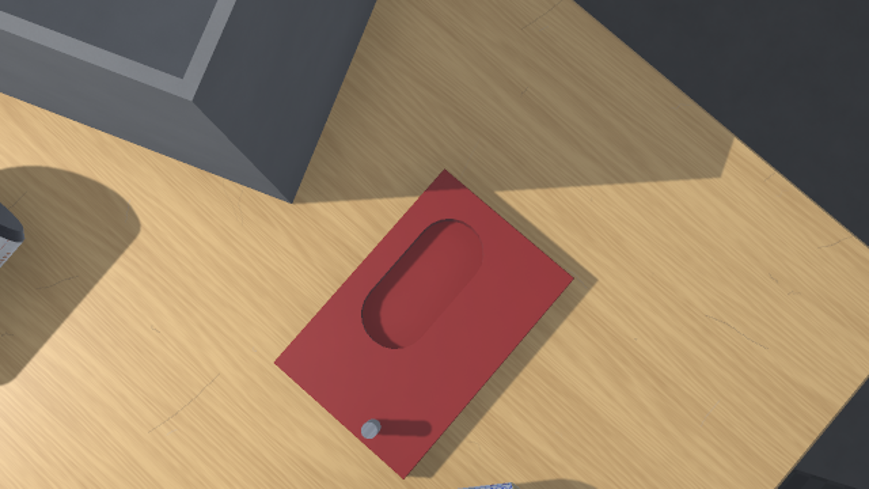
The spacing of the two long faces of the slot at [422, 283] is 39 mm.
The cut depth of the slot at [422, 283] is 9 mm.
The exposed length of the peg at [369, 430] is 25 mm.
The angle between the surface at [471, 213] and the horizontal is 0 deg.
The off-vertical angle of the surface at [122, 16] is 90 deg.
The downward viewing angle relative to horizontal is 82 deg.
